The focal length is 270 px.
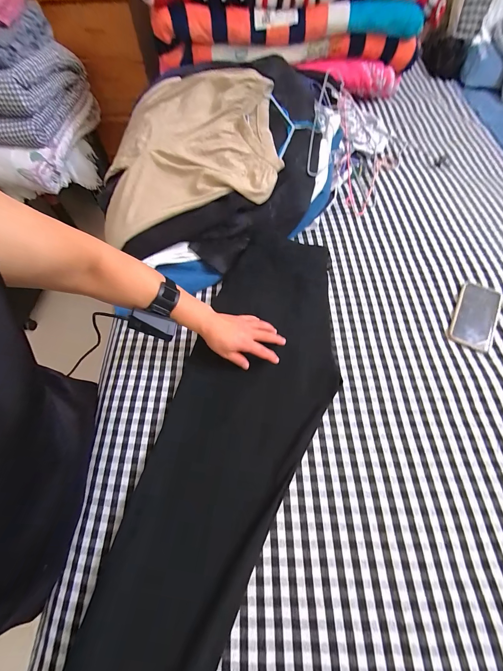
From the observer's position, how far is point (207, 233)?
65.5 centimetres

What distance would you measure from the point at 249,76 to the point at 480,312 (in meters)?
0.818

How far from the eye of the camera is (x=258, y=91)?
0.678 meters

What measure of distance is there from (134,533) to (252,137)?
2.933 feet

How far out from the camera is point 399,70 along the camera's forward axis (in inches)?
38.93

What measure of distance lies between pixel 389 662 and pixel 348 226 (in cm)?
84.9

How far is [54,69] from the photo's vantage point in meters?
0.966

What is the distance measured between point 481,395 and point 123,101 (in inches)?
79.74

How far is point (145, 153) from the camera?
0.702 metres

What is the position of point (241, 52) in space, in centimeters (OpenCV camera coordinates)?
(-3.6, -94.3, 85.2)

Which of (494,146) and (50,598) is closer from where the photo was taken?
(50,598)

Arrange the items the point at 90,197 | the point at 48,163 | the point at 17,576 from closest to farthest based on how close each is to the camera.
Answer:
1. the point at 17,576
2. the point at 48,163
3. the point at 90,197

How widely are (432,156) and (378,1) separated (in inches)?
18.05

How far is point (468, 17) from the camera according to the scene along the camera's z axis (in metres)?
0.989

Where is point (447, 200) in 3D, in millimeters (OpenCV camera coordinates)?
(557, -390, 784)

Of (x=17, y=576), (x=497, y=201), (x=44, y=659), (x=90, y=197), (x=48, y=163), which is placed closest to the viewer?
(x=17, y=576)

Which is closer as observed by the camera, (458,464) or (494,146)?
(458,464)

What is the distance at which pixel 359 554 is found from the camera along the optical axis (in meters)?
0.442

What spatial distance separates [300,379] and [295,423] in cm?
8.8

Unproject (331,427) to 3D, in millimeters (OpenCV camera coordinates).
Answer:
(146, 168, 527)

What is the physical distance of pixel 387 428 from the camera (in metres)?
0.522

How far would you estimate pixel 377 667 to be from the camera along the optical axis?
39.2 centimetres

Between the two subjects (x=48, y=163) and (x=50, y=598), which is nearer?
(x=50, y=598)
